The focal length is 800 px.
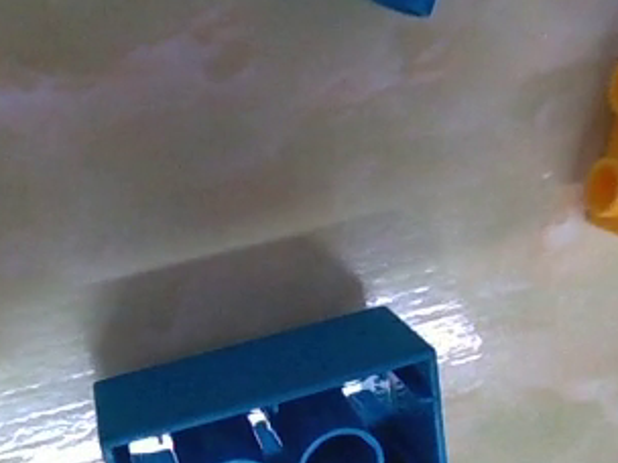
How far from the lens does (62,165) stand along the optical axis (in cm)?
11.3

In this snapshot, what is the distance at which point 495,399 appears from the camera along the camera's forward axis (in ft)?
0.477

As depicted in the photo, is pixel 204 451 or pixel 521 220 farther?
pixel 521 220

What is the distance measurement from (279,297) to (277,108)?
30 mm

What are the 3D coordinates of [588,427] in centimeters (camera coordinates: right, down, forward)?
(5.4, 3.8, 15.4)

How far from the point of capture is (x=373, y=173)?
0.127 m

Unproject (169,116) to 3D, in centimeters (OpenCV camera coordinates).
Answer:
(-2.0, -1.6, 11.6)

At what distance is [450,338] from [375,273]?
2.0 cm

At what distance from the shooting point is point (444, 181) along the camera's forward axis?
131 millimetres

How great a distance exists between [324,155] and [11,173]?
4.6 cm

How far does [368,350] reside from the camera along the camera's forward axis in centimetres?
11.9

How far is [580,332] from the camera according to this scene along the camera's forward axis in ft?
0.483

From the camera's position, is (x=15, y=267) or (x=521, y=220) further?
(x=521, y=220)

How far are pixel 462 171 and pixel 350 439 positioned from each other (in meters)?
0.046

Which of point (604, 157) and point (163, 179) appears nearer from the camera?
point (163, 179)

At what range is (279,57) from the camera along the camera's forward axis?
0.118 metres

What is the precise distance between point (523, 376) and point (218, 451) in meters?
0.064

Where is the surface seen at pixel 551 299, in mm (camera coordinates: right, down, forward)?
(43, 12, 143)

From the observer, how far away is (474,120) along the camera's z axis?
0.130 m

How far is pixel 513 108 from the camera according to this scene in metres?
0.131
